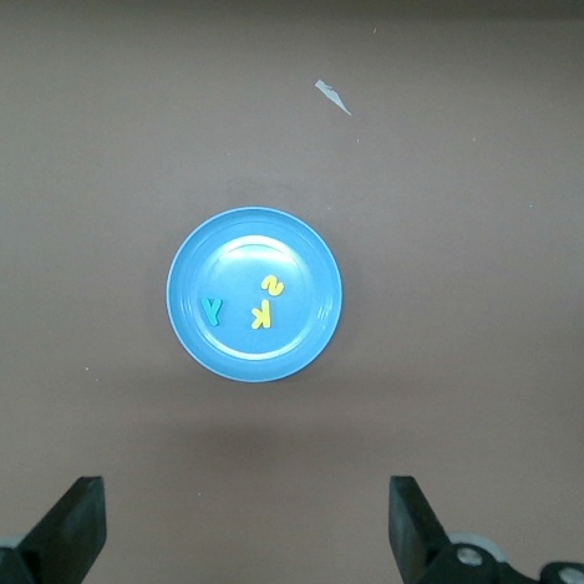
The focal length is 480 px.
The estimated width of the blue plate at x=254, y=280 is 19.7 centimetres.
